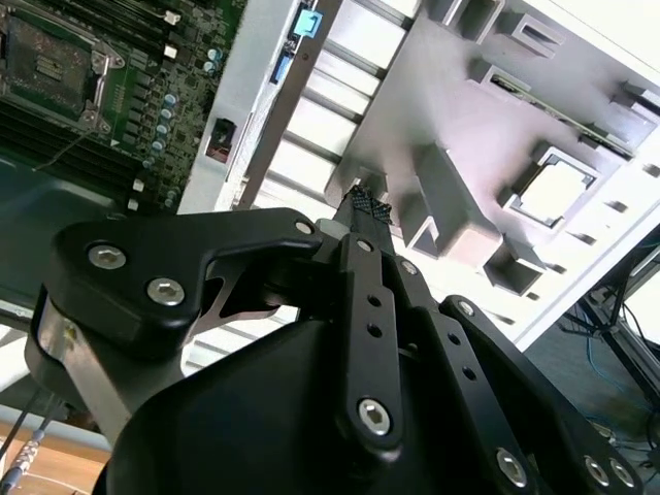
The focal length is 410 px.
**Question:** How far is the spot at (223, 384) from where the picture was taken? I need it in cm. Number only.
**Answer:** 6.5

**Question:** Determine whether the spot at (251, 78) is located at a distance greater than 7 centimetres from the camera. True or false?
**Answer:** true

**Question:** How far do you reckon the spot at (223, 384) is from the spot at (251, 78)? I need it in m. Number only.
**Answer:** 0.138

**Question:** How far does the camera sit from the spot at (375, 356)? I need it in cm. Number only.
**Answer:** 7.6

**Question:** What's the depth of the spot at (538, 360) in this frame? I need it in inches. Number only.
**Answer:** 64.4

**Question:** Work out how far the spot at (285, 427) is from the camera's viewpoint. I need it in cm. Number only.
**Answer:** 6.3

